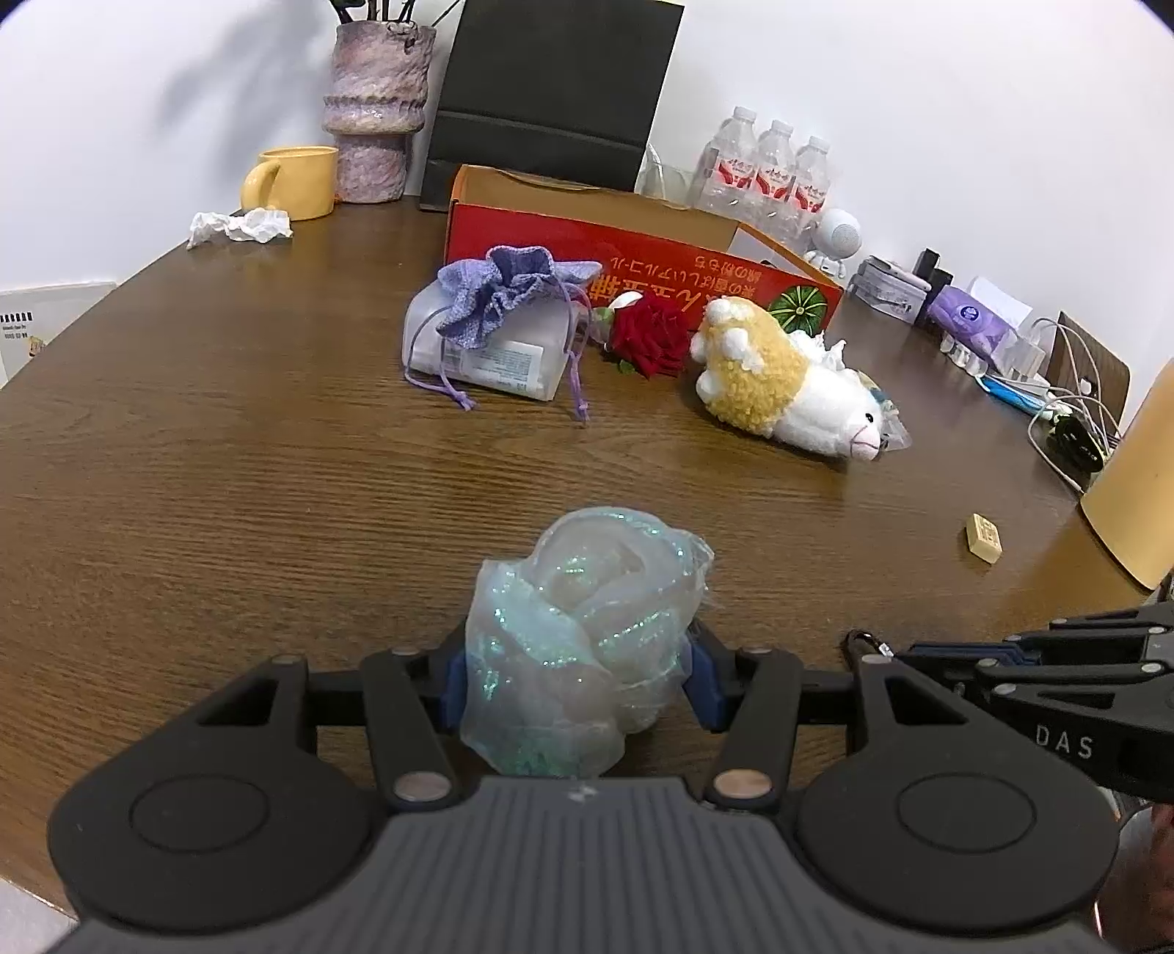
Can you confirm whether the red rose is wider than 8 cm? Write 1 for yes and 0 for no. 0
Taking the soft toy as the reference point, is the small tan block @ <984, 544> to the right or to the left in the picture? right
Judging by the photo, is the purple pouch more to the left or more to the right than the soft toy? right
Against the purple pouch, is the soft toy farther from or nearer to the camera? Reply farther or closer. closer
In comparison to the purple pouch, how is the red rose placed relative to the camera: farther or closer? closer
